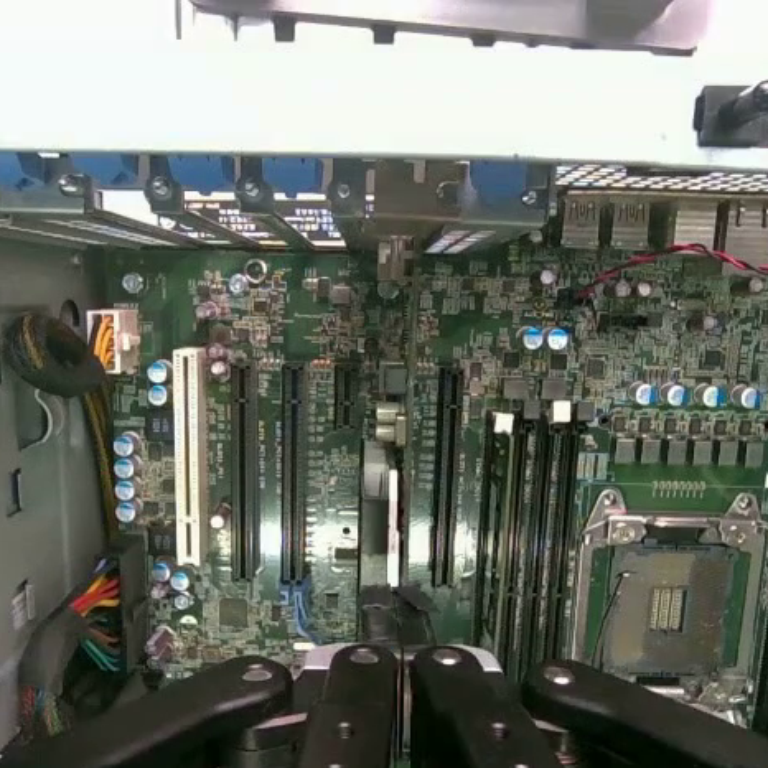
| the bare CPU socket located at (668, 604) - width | 7.8 cm. |
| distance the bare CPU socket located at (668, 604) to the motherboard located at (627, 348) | 10.9 cm. |
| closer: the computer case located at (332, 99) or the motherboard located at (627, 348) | The computer case. |
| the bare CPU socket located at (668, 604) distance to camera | 27.0 cm. |
